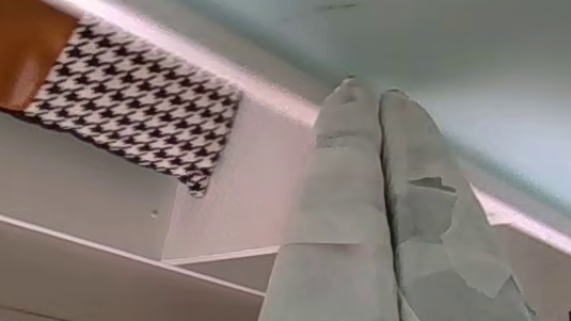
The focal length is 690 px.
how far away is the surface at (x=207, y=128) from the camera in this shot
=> 76.9 cm
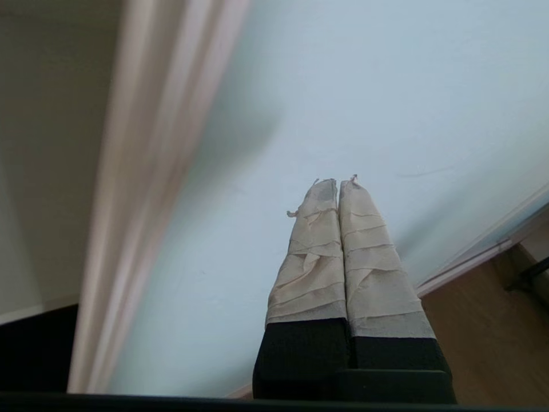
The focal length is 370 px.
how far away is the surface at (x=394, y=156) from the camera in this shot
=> 28.8 cm
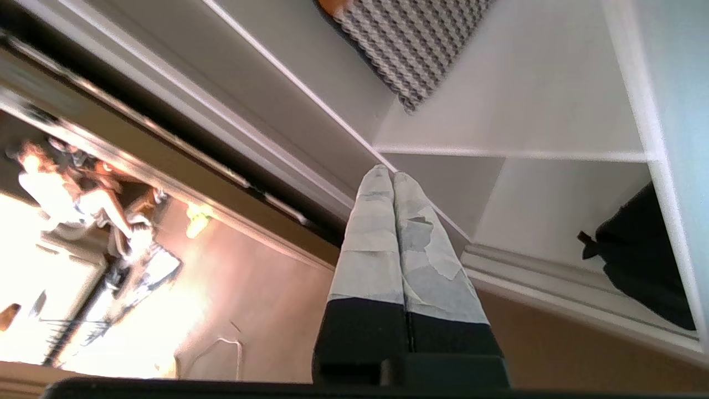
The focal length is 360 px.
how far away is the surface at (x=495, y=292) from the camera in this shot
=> 88.6 cm
